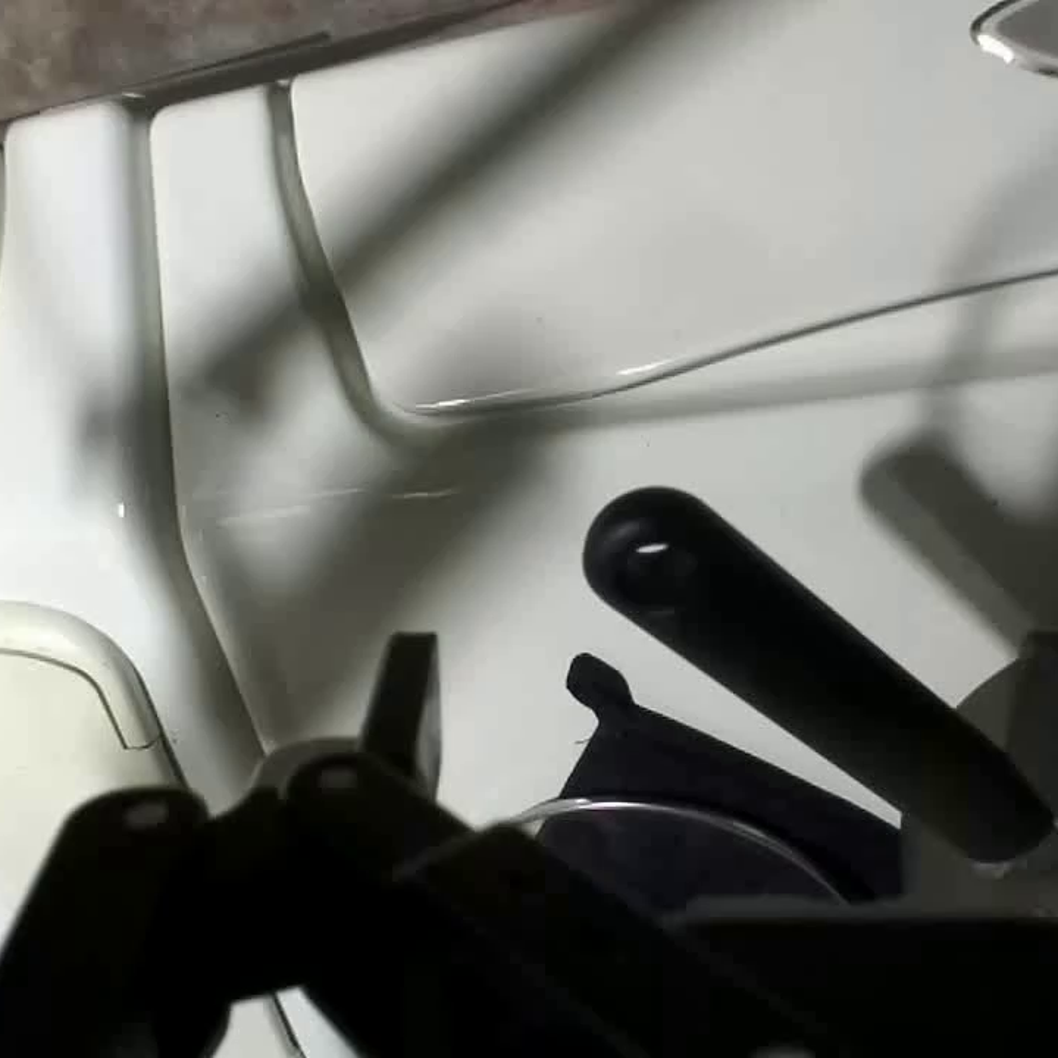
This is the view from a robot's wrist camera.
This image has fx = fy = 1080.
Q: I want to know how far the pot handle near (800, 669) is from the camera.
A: 22.4 cm
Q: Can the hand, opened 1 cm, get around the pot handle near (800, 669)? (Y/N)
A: N
